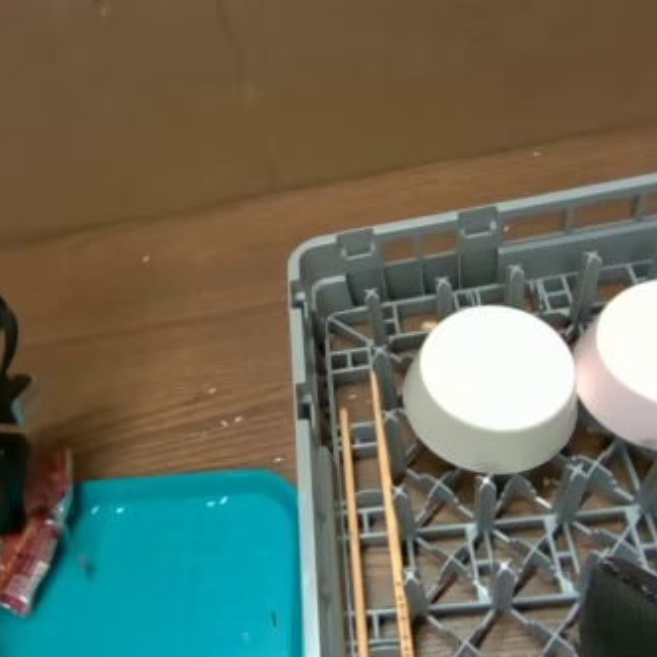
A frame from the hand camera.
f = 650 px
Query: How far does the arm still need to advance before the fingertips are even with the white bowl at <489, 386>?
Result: Approx. 296 millimetres.
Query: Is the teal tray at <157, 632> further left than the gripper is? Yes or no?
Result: Yes.
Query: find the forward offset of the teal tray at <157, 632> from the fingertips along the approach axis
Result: Approx. 272 millimetres.
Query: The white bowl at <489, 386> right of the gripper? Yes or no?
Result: Yes.
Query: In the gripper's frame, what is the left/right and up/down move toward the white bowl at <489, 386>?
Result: Right by 136 millimetres, down by 118 millimetres.
